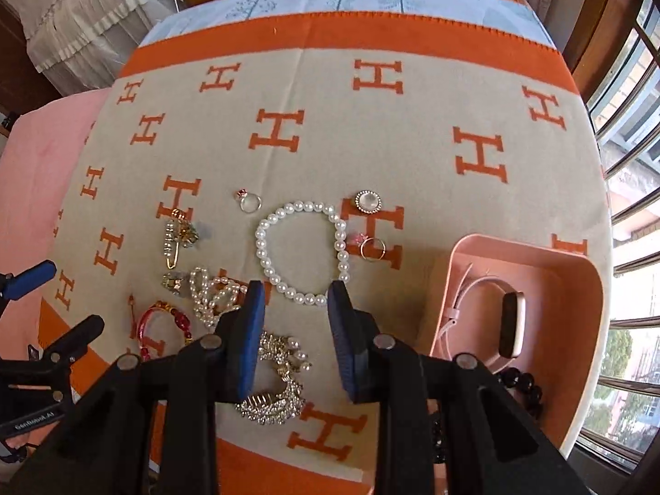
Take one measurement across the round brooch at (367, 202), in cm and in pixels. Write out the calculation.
Physical span ~ 2.0 cm
Edges: (353, 202), (381, 202)
Span in the image = 381 - 353 = 28 px
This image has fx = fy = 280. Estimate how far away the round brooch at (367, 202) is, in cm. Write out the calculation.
Depth = focal length * physical span / span in the image = 280 * 2.0 / 28 = 20.0 cm
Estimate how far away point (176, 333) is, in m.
0.207
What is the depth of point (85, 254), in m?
0.268
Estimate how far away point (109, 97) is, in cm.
35.8
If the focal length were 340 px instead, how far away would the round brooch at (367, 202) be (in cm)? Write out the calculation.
Depth = focal length * physical span / span in the image = 340 * 2.0 / 28 = 24.3 cm
